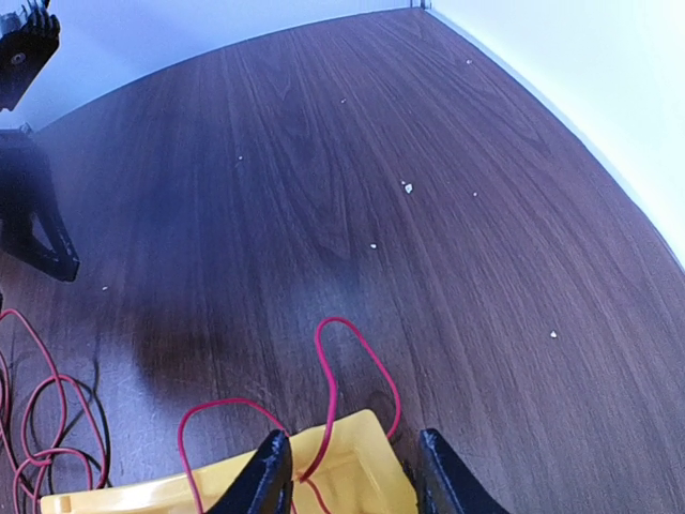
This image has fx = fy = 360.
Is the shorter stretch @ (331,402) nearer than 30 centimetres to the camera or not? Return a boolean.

True

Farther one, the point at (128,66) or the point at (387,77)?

point at (128,66)

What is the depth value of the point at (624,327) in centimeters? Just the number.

17.8

